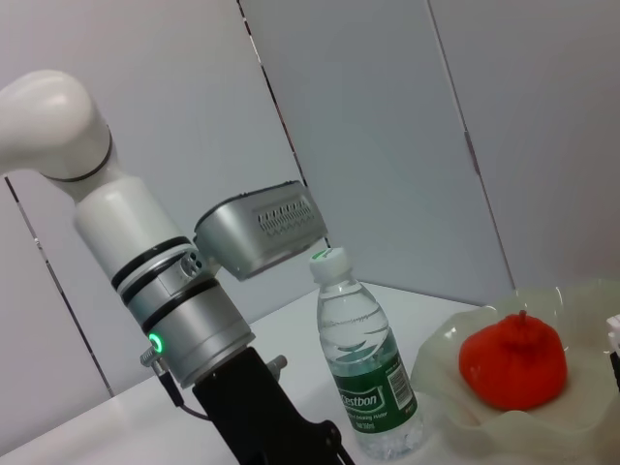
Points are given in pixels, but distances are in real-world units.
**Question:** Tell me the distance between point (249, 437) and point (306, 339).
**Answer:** Around 0.445 m.

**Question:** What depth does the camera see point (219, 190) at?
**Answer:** Around 0.921 m.

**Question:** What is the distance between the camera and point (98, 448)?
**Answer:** Around 0.711 m.

